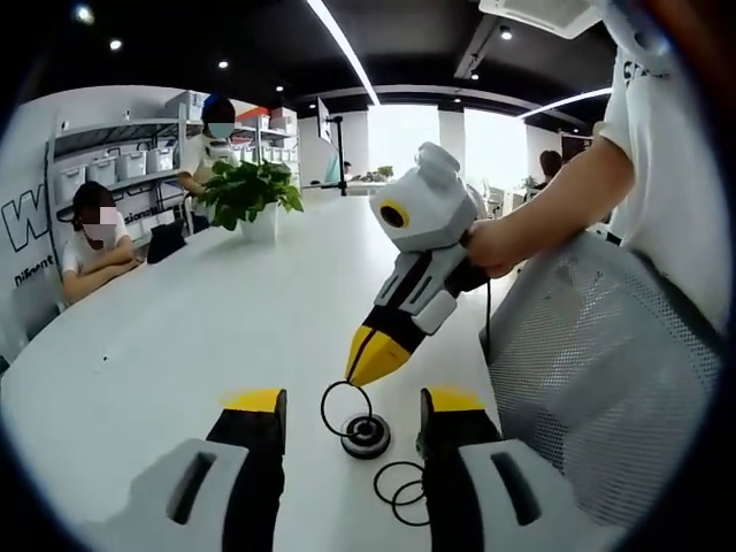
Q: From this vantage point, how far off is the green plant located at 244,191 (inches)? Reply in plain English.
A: The depth is 26.4 inches.
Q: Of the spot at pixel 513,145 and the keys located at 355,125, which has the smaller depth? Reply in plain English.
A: I don't see any keys in this image.
